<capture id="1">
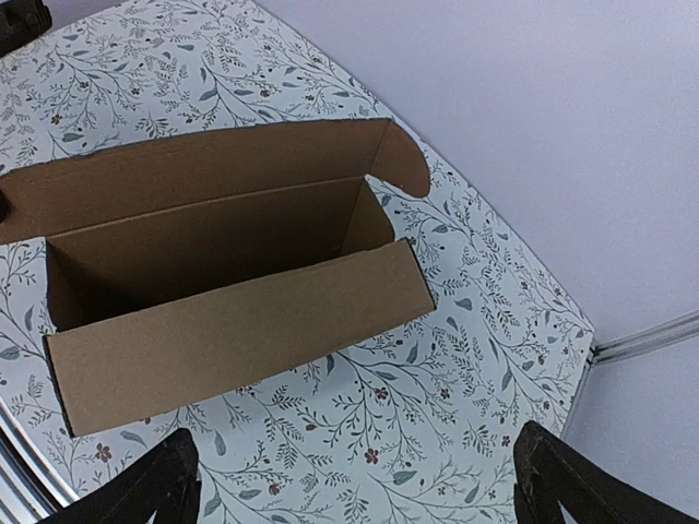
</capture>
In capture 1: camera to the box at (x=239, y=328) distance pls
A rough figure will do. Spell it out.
Twenty-one centimetres
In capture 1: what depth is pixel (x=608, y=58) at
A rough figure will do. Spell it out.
Thirty-five centimetres
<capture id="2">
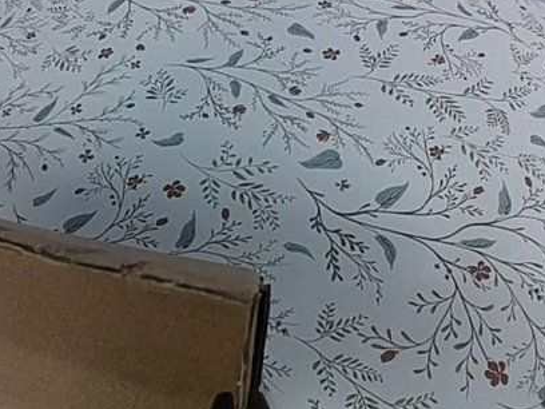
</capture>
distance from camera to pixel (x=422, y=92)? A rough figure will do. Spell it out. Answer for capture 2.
Thirty-nine centimetres
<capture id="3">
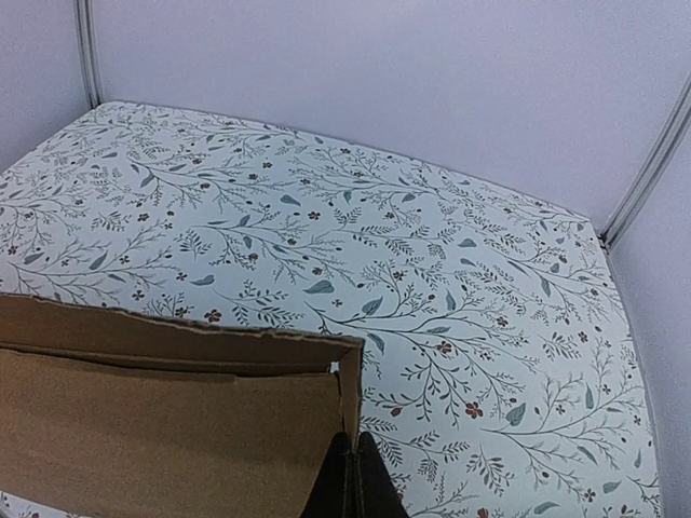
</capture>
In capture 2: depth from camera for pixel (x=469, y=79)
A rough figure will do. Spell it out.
Forty centimetres
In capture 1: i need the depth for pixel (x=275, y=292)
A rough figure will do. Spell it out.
Twenty-two centimetres
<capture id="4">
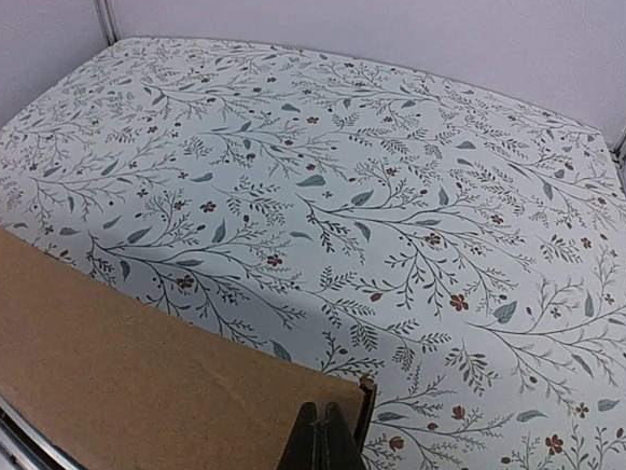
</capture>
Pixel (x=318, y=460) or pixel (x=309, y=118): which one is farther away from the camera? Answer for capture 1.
Pixel (x=309, y=118)
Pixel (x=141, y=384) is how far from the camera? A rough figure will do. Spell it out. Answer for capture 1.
Eighteen centimetres
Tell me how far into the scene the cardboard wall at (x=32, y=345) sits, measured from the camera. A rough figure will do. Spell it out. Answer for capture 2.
Twelve centimetres
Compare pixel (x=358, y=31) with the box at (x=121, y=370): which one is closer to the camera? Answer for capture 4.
The box at (x=121, y=370)
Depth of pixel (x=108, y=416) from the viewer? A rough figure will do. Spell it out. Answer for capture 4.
Nine centimetres
